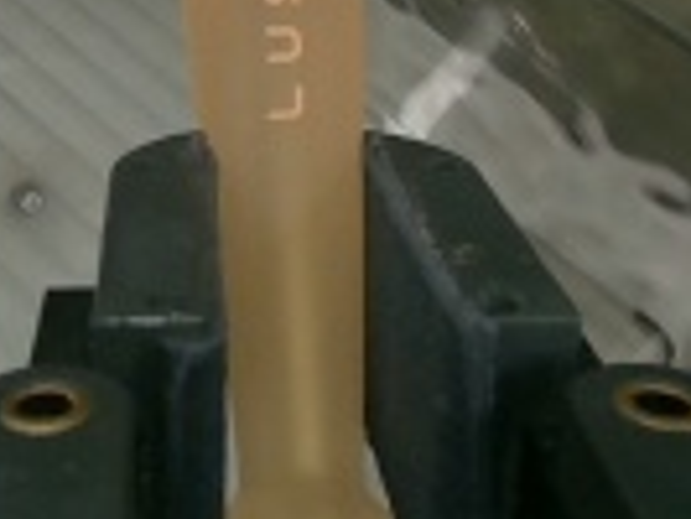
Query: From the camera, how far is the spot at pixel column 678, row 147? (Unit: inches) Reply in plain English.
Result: The spot at pixel column 678, row 147 sits 8.4 inches from the camera.
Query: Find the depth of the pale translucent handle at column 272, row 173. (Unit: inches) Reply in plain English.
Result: In this image, the depth of the pale translucent handle at column 272, row 173 is roughly 3.4 inches.
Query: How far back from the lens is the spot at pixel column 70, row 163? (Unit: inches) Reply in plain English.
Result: The spot at pixel column 70, row 163 has a depth from the camera of 10.0 inches.
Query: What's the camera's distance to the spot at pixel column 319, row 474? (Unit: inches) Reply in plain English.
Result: From the lens, the spot at pixel column 319, row 474 is about 3.4 inches away.
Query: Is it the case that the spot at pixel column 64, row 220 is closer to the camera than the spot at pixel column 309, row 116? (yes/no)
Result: no
